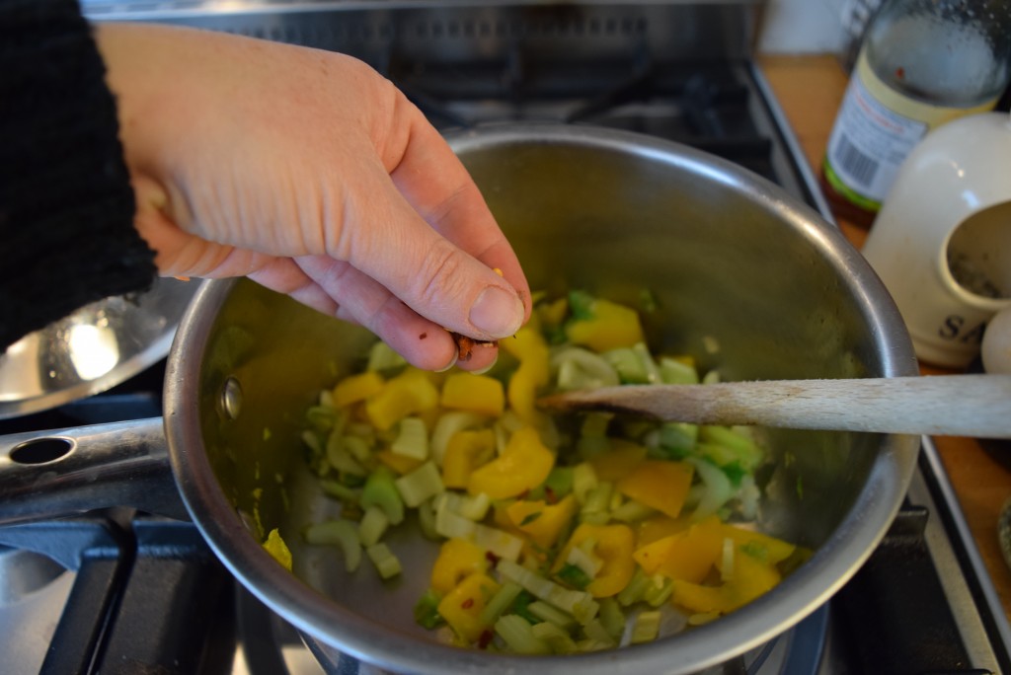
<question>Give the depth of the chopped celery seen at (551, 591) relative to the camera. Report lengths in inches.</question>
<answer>11.5</answer>
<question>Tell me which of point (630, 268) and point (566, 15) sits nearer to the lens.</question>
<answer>point (630, 268)</answer>
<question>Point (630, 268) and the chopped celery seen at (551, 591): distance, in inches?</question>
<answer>4.4</answer>
